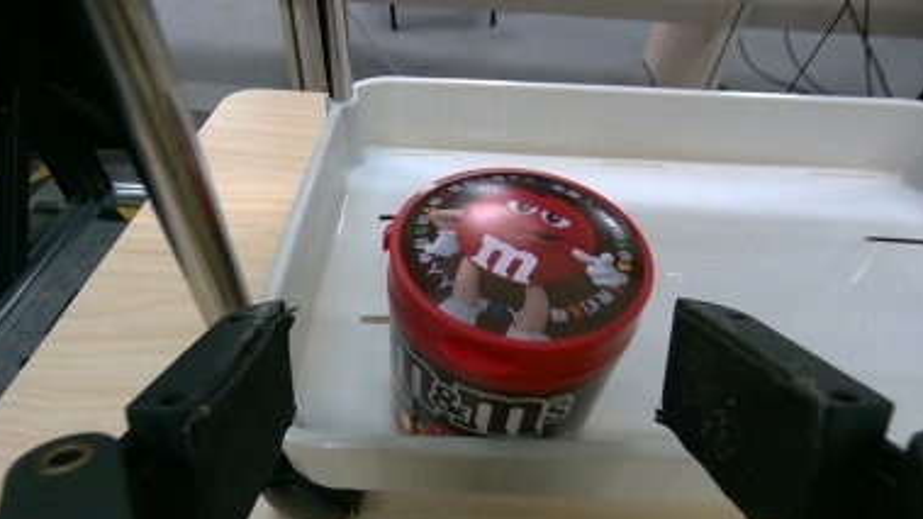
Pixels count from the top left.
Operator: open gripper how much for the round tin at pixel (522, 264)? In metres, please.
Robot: 0.057 m
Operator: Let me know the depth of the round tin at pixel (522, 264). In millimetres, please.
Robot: 122 mm
